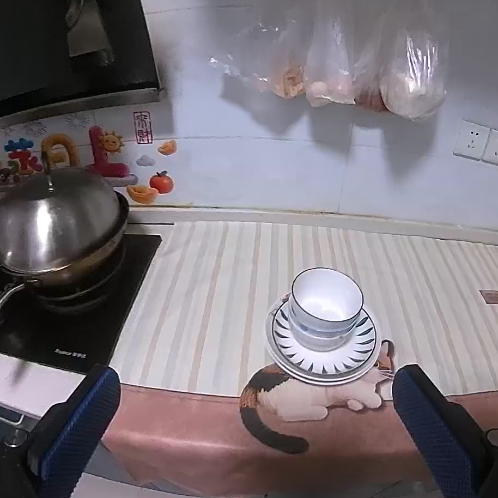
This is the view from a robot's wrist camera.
would the small white bowl at (326,301) be more than 20 cm across
True or false?
False
Where along the depth axis is the small white bowl at (326,301), counting from the camera? Tell me briefly.
The distance between the lens and the small white bowl at (326,301) is 52 cm.
